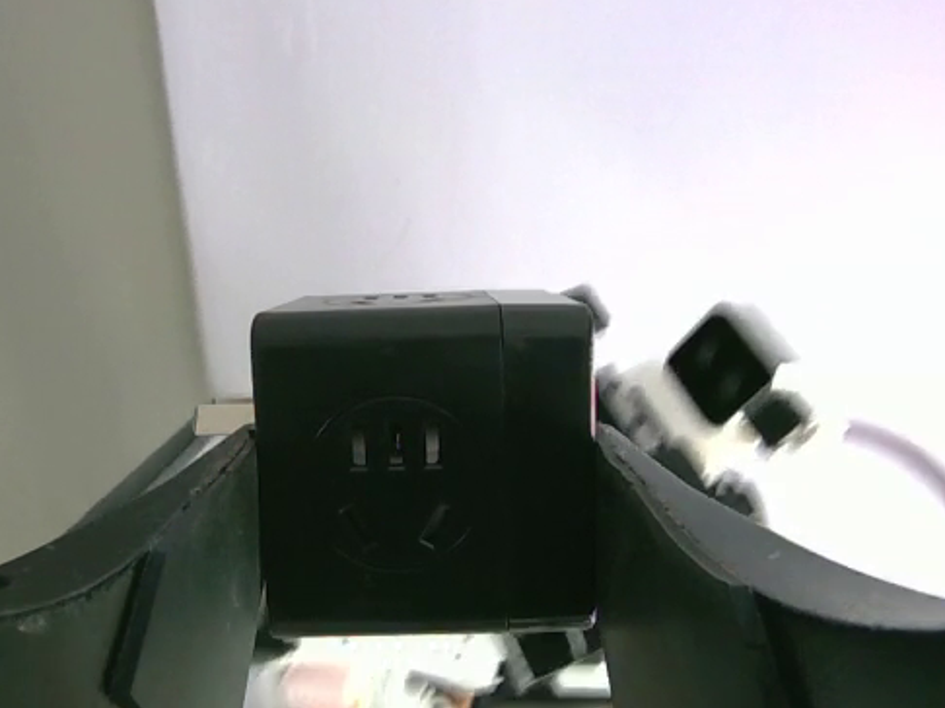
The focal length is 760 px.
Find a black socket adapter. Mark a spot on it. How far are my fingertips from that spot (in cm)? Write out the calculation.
Where the fingertips would meet: at (427, 441), depth ≈ 14.9 cm
Black socket adapter: at (426, 419), depth ≈ 12.7 cm
Ahead = object depth − fingertip depth = 12.7 − 14.9 = -2.2 cm
Right of the fingertips ≈ 0.0 cm
Down from the fingertips ≈ -0.7 cm
Distance = √(ahead² + right² + down²) = √((-2.2)² + 0.0² + (-0.7)²) = 2.3 cm
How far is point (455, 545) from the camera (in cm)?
13.0
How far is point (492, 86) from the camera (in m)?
0.736
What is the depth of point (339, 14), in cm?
73.7
